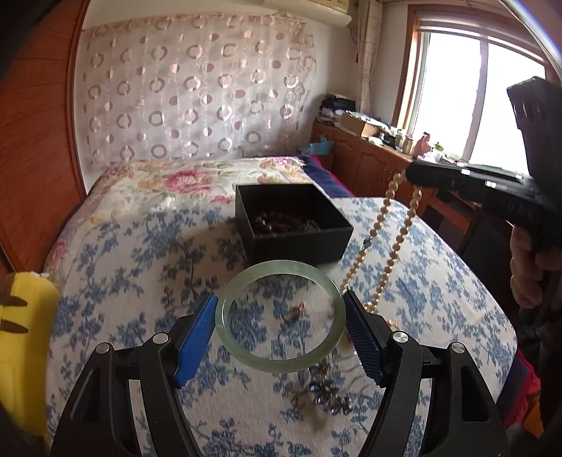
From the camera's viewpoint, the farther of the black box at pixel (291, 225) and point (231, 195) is point (231, 195).
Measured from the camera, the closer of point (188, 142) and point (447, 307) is point (447, 307).
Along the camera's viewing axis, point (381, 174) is 1.48 m out.
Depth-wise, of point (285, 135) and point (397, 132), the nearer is point (397, 132).
